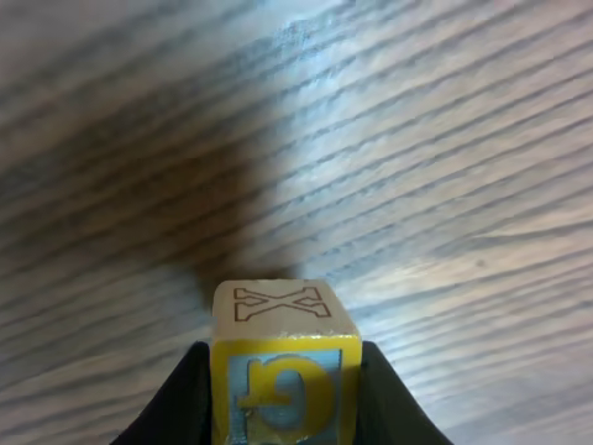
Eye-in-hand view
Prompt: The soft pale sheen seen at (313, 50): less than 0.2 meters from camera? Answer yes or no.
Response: Yes.

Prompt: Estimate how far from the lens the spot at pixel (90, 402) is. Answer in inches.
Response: 5.0 inches.

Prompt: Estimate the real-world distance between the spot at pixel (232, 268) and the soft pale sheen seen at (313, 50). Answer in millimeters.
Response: 66 millimeters.

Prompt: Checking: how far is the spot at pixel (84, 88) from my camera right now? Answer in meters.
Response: 0.102 meters.

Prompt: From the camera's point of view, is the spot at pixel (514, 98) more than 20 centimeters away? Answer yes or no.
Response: No.

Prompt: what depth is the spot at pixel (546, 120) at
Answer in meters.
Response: 0.125 meters.

